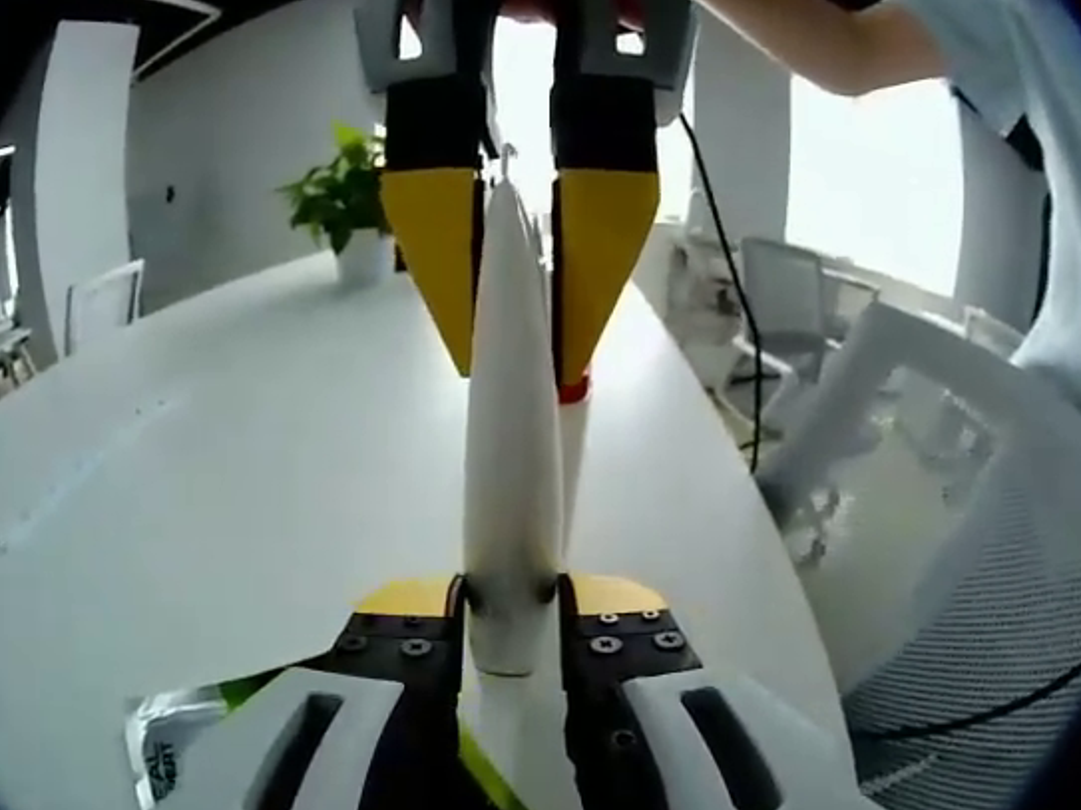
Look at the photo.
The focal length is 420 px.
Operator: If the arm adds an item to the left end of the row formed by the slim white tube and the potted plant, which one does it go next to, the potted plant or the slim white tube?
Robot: the potted plant
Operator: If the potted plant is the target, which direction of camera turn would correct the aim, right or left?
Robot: left
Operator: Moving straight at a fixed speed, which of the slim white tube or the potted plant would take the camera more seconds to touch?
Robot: the potted plant
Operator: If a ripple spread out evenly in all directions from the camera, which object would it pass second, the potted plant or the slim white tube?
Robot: the potted plant
